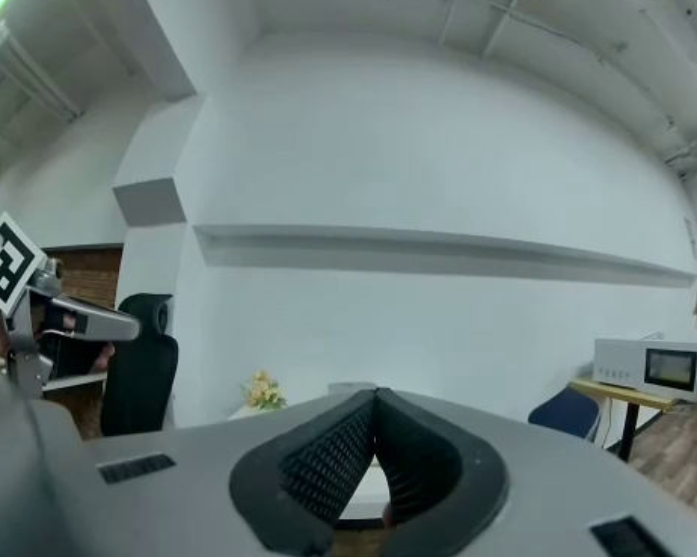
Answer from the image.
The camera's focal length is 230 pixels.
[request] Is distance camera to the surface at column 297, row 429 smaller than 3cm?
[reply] No.
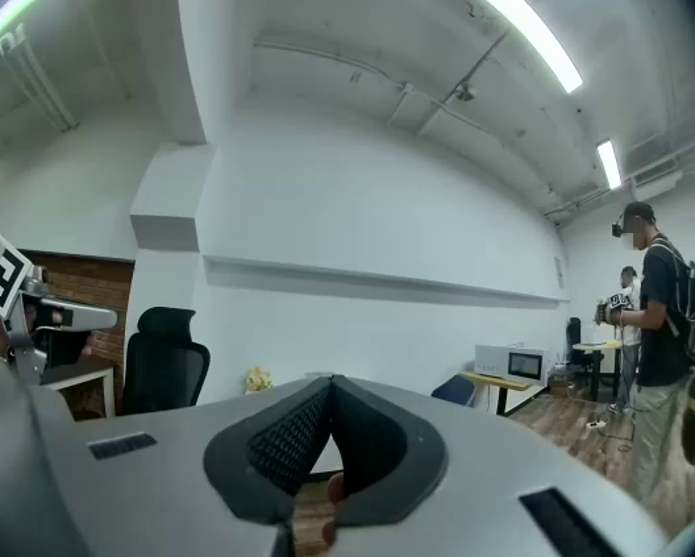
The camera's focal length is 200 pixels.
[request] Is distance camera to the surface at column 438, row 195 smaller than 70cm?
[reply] No.
